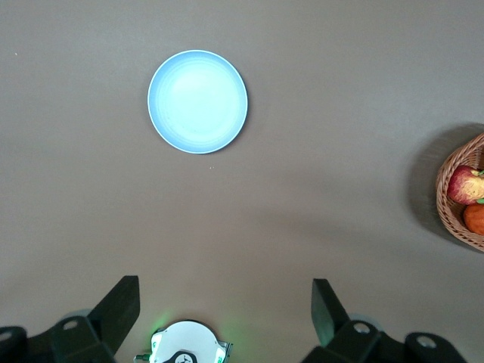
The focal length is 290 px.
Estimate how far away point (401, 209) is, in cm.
64.2
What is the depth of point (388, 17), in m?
0.559
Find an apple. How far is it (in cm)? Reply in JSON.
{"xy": [466, 183], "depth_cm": 54.6}
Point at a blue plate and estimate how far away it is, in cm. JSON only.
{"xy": [197, 94], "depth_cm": 59.7}
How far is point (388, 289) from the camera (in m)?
0.685
